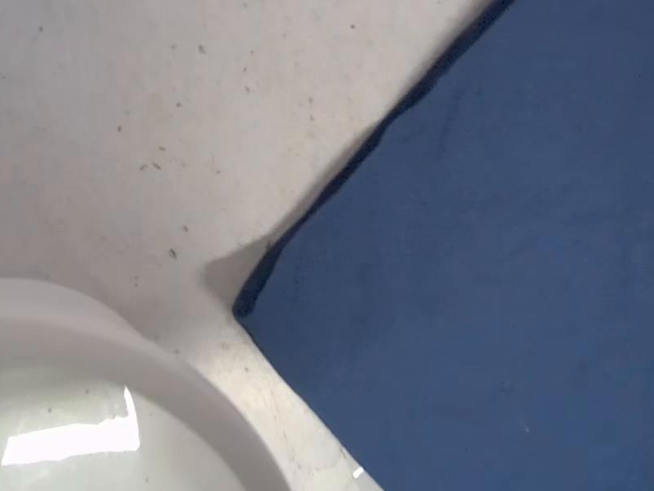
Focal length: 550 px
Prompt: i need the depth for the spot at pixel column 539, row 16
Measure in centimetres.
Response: 16.1 centimetres.

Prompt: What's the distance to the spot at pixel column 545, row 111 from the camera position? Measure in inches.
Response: 6.6 inches.

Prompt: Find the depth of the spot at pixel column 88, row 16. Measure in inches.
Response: 4.5 inches.

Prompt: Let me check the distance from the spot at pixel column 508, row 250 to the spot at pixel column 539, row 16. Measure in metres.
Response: 0.057 metres.

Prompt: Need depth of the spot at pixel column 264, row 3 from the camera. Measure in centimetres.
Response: 13.1 centimetres.

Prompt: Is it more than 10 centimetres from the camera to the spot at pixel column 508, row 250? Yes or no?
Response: Yes.

